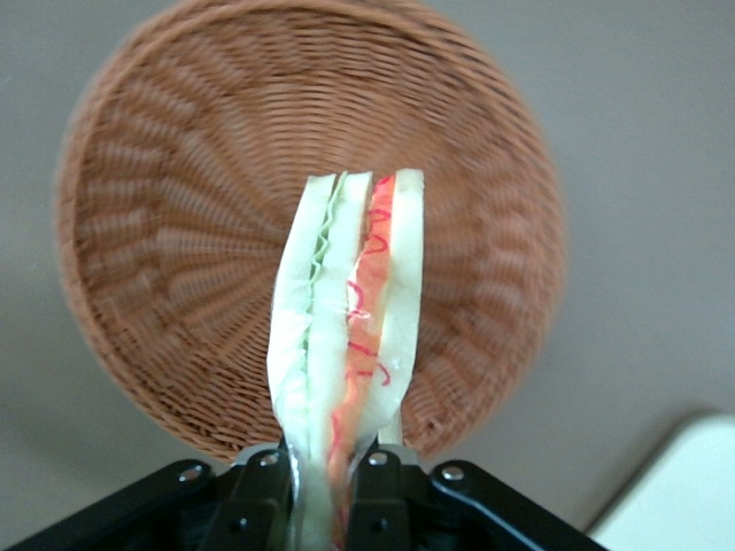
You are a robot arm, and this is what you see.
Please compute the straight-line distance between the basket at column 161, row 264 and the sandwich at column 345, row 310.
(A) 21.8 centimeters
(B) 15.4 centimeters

A

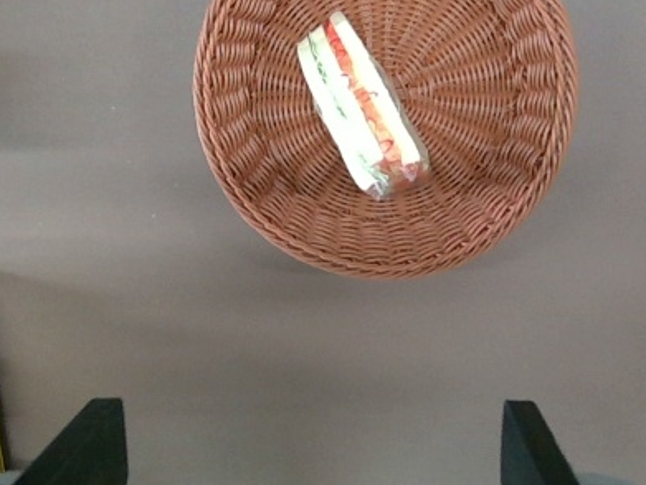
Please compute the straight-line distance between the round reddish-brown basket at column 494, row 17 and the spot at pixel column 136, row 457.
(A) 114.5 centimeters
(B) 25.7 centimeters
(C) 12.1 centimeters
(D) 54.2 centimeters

D

